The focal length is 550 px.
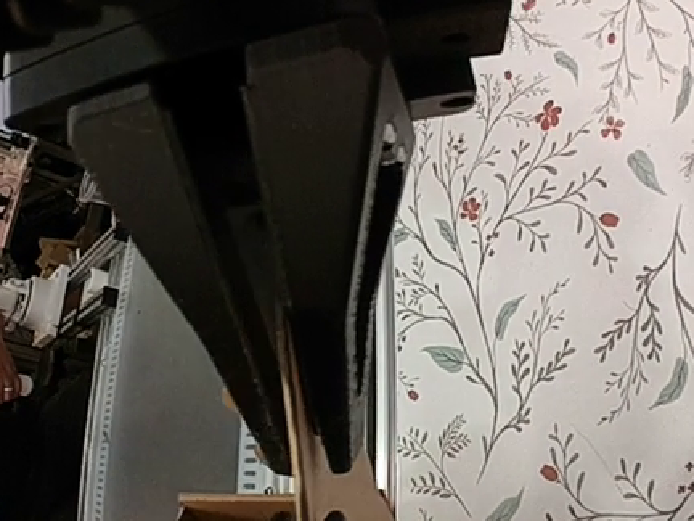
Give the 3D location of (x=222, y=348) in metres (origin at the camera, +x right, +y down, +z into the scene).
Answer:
(-0.021, 0.015, 0.093)

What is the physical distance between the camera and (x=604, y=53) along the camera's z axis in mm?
292

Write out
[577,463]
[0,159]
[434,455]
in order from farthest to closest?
[0,159] → [434,455] → [577,463]

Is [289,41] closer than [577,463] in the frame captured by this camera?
Yes

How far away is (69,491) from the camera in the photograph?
847 mm

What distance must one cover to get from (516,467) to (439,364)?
0.267ft

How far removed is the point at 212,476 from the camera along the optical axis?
1.512ft

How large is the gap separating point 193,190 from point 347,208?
0.03 metres

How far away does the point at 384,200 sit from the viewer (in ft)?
0.40

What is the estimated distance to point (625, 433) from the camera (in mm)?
229

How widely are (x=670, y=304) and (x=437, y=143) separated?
202mm

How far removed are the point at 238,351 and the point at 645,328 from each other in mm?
219

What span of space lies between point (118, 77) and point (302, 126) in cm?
3.3

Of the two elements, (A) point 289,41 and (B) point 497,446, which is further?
(B) point 497,446

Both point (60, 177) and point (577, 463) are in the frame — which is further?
point (60, 177)

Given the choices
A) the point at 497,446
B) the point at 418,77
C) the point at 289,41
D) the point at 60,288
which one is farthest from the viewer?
the point at 60,288

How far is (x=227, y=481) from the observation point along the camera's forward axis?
44.2cm

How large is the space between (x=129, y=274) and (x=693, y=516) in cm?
76.3

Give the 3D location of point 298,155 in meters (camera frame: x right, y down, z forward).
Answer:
(-0.007, -0.015, 0.079)

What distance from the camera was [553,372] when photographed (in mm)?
267

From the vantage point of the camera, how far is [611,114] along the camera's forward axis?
280 millimetres

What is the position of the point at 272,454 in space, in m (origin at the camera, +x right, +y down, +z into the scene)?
(-0.014, 0.037, 0.100)

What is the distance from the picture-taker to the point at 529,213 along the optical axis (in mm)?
307
